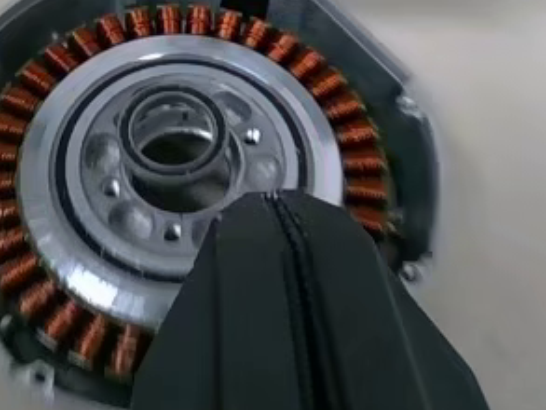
Give a pixel on the motor housing, and its distance along the optical axis in metres.
177,198, 0.14m
